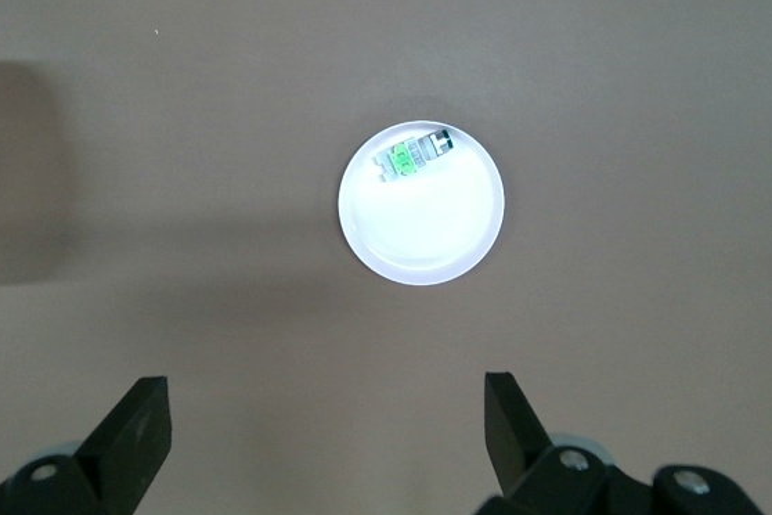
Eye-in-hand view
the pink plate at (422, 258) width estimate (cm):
19
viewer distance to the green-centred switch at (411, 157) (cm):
58
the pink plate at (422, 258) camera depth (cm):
62
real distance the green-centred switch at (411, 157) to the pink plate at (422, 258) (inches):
5
